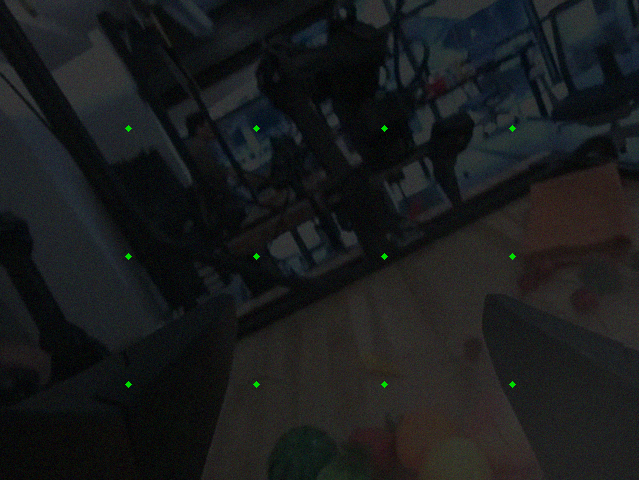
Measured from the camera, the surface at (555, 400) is 0.08 m away.
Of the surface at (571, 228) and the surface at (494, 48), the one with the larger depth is the surface at (494, 48).
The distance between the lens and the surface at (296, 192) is 1.90 m.
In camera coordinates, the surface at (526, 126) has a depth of 3.58 m.
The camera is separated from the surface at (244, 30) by 4.05 m.
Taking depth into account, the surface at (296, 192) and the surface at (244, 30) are 2.85 m apart.
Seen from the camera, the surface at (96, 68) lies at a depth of 3.83 m.
